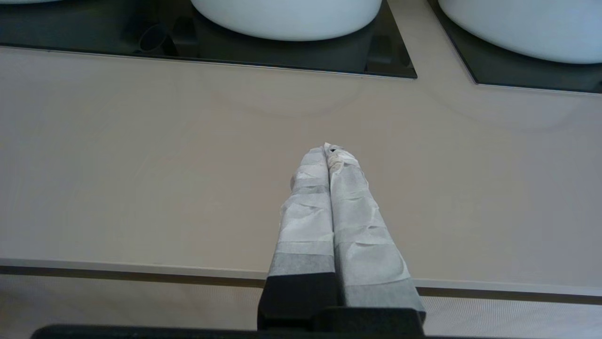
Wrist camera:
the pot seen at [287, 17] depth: 39.0cm
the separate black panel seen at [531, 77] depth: 41.5cm
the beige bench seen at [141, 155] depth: 29.1cm
